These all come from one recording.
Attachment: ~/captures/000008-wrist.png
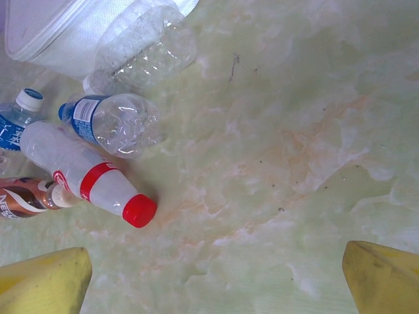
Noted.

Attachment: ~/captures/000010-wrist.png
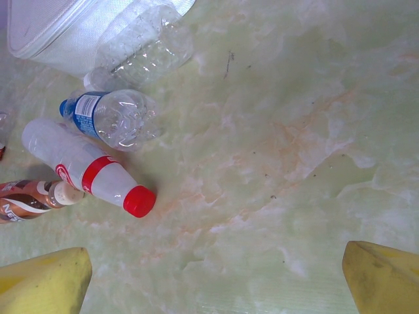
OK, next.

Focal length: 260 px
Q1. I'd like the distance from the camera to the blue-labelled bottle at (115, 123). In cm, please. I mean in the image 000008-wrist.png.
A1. ~24 centimeters

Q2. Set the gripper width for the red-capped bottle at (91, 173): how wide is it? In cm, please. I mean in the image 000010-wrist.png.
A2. ~5 centimeters

